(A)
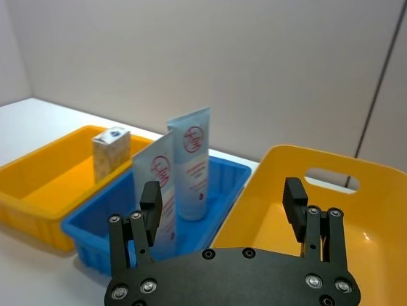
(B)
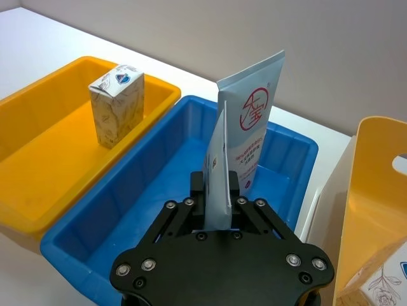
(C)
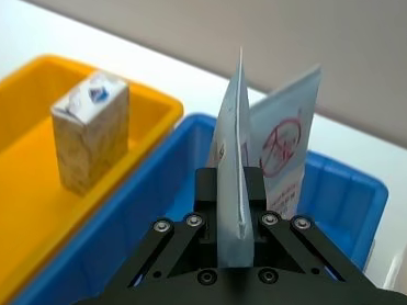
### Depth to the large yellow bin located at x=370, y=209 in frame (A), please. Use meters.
0.410 m

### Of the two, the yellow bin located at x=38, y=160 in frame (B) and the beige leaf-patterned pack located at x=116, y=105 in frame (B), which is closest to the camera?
the beige leaf-patterned pack

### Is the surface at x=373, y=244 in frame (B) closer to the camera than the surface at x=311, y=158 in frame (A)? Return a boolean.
true

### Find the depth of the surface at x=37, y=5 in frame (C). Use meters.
0.694 m

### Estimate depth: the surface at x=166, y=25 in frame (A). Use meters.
0.561 m

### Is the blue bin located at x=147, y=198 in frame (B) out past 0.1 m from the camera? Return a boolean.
true

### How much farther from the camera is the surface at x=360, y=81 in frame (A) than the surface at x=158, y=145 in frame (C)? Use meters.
0.059 m

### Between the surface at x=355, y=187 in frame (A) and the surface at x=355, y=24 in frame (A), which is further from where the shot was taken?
the surface at x=355, y=187 in frame (A)

